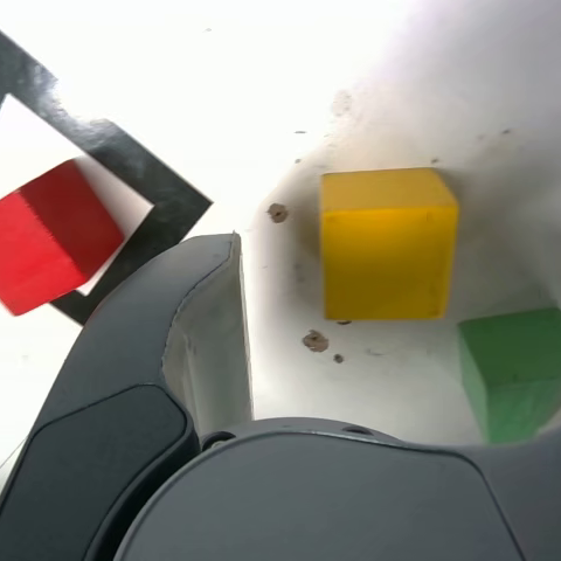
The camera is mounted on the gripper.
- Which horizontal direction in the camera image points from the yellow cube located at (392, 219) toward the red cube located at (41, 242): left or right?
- Left.
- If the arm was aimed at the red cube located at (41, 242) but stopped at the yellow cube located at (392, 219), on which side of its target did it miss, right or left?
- Right.
